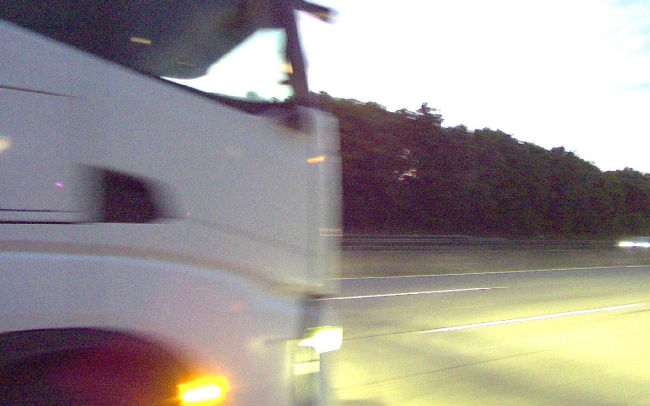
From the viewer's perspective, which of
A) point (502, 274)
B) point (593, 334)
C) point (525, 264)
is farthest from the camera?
point (525, 264)

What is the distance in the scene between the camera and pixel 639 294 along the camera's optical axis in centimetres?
1314

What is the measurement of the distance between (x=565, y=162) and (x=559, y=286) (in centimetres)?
6414

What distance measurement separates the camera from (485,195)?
59612 mm

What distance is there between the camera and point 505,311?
9.54 meters

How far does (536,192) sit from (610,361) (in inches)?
2548

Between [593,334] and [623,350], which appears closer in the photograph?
[623,350]

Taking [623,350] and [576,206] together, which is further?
[576,206]

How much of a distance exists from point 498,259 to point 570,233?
60.8 meters

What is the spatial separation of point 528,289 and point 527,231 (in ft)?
190

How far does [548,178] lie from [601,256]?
44434mm

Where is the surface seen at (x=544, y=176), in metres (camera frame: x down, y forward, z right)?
(-3.29, 67.89, 30.06)

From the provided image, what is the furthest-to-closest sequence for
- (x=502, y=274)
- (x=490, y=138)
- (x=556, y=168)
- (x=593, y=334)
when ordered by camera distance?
(x=556, y=168) > (x=490, y=138) > (x=502, y=274) > (x=593, y=334)

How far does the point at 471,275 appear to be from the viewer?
17574 mm

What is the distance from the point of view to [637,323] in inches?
343

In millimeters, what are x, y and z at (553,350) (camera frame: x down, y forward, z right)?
(1891, 6358, 2990)

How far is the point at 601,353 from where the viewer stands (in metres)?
6.37

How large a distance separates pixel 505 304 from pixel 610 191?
253 feet

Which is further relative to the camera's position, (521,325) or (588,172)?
(588,172)

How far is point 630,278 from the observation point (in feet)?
60.5

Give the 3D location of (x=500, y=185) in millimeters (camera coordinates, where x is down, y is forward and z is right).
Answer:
(-1935, 60663, 21557)

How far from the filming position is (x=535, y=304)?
1091 cm

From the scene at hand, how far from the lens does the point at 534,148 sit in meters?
71.3
